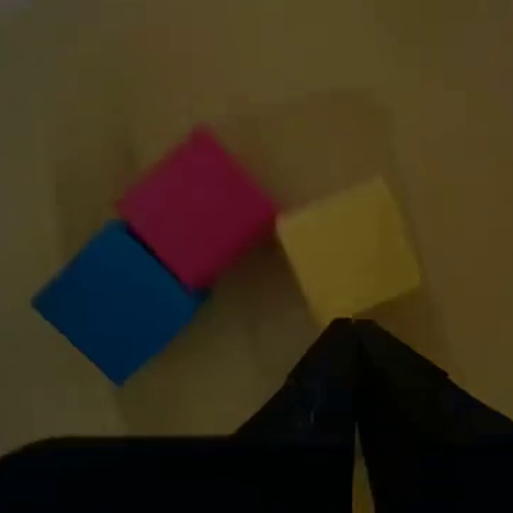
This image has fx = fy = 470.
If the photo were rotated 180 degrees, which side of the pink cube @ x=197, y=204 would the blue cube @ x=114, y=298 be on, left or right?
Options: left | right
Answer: right
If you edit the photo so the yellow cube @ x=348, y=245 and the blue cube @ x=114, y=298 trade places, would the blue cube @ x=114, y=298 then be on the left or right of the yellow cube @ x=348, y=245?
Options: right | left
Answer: right
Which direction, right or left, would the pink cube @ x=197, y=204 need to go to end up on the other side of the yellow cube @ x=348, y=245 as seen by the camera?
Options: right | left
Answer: right
